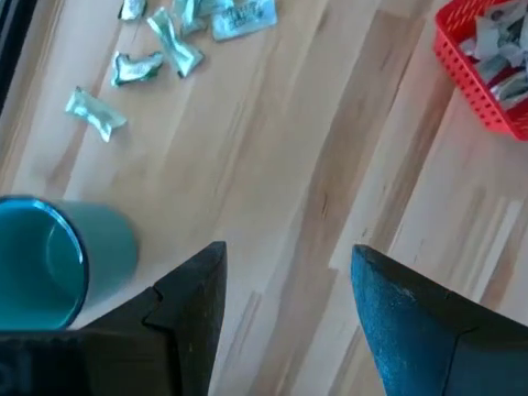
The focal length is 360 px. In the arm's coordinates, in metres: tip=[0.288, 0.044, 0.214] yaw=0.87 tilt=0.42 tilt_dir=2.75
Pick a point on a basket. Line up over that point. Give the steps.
Basket: at (513, 66)
Where the gripper would land: (307, 234)
Gap right in the image ≈ 0.171 m
Gap up in the image ≈ 0.140 m
Image right, in the arm's axes = (cos(yaw), sin(yaw)) = (cos(0.87), sin(0.87)) = (0.645, 0.764)
Image up, in the arm's axes = (-sin(yaw), cos(yaw)) = (-0.764, 0.645)
Move = gap right × image right + gap up × image up = 0.171 × (0.645, 0.764) + 0.140 × (-0.764, 0.645) = (0.003, 0.221) m
Goal = tip + move = (0.288, 0.044) + (0.003, 0.221) = (0.291, 0.265) m
Distance to move = √(0.003² + 0.221²) = 0.221 m
Lined up to begin with (within 0.02 m)? 0.221 ≥ 0.02, so no
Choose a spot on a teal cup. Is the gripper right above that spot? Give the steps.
Teal cup: at (23, 264)
Where the gripper would land: (307, 234)
Gap right in the image ≈ -0.254 m
Gap up in the image ≈ -0.028 m
Image right, in the arm's axes = (cos(yaw), sin(yaw)) = (cos(0.87), sin(0.87)) = (0.645, 0.764)
Image up, in the arm's axes = (-sin(yaw), cos(yaw)) = (-0.764, 0.645)
Move = gap right × image right + gap up × image up = -0.254 × (0.645, 0.764) + (-0.028) × (-0.764, 0.645) = (-0.142, -0.212) m
Goal = tip + move = (0.288, 0.044) + (-0.142, -0.212) = (0.146, -0.168) m
Distance to move = √((-0.142)² + (-0.212)²) = 0.255 m
Lined up (within 0.02 m)? 0.255 ≥ 0.02, so no
